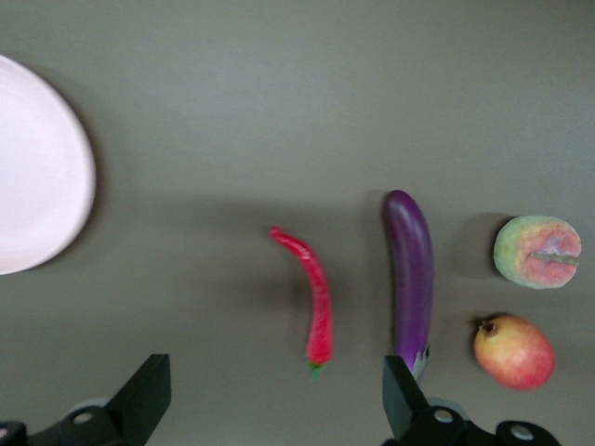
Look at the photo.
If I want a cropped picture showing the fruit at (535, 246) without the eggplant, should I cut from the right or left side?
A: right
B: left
B
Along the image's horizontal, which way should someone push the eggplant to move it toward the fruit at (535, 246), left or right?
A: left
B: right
B
